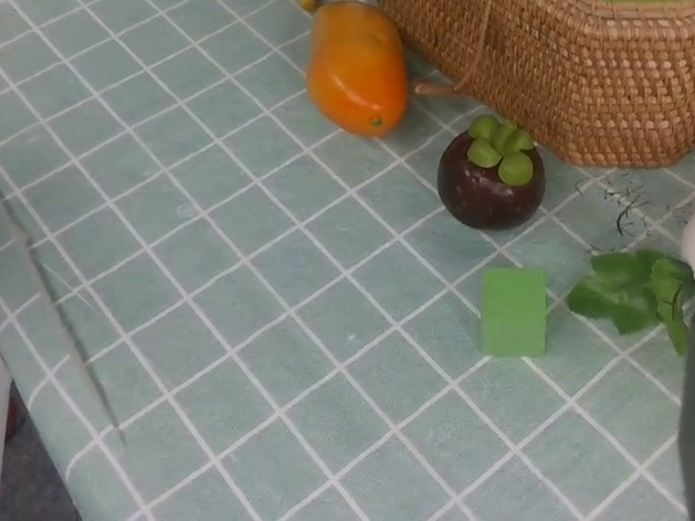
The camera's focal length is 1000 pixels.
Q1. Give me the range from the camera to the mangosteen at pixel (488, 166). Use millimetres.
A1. 573 mm.

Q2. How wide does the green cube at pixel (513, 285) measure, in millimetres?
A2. 34 mm.

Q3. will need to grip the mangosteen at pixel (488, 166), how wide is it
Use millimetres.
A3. 64 mm.

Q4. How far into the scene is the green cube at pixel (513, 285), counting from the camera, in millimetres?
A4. 539 mm.

